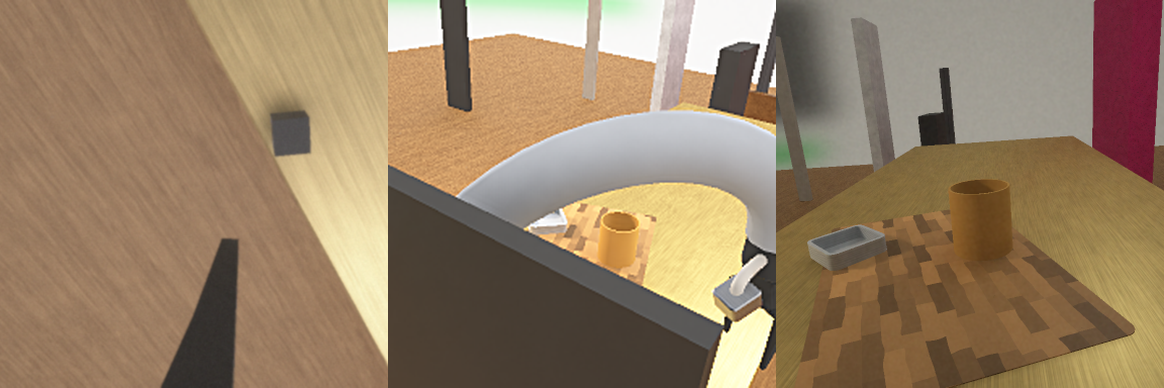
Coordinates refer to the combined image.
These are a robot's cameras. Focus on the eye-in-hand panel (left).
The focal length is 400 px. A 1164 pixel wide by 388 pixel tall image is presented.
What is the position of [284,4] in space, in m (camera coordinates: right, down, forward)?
(0.056, -0.118, 0.243)

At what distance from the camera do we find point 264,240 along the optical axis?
3.309 ft

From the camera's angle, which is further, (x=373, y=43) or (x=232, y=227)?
(x=232, y=227)

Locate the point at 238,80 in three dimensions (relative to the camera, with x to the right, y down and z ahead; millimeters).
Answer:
(30, -76, 264)

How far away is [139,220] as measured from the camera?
3.379ft

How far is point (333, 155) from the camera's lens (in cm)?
27.5

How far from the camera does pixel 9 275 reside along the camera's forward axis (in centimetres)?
114.1

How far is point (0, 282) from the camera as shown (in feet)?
3.787

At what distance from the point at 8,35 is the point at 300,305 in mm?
950

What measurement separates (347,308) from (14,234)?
0.903 metres

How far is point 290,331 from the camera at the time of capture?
43.66 inches

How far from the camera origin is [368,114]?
0.855 feet

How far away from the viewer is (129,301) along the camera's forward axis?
3.708 feet

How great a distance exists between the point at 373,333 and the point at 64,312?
1003 millimetres

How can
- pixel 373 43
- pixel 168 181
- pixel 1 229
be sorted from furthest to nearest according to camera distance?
pixel 1 229
pixel 168 181
pixel 373 43

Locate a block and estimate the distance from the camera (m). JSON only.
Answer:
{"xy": [290, 132], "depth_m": 0.249}

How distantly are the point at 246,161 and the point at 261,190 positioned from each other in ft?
0.264
